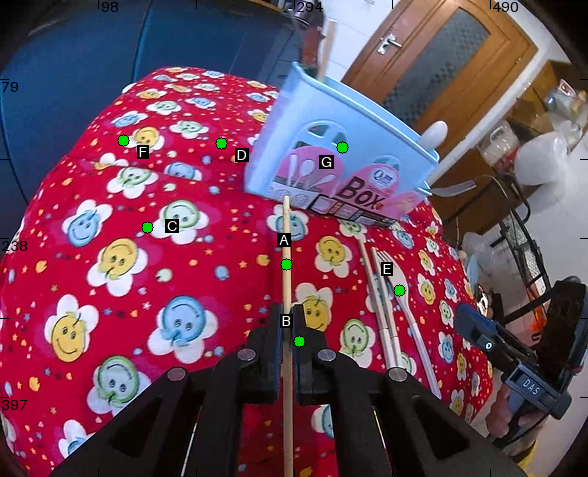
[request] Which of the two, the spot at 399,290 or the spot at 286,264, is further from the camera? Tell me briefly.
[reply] The spot at 399,290, by depth.
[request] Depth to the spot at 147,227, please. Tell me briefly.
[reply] That's 0.13 m.
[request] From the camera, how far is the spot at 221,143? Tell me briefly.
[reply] The spot at 221,143 sits about 0.21 m away.
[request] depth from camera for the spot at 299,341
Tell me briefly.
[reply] 0.09 m from the camera.
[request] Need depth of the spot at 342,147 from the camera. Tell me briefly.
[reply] Around 0.15 m.
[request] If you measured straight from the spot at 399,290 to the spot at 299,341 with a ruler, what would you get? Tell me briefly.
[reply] Somewhere around 0.14 m.
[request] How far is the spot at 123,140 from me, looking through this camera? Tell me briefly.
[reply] Close to 0.15 m.
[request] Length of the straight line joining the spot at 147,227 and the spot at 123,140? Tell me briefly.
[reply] It's about 0.11 m.
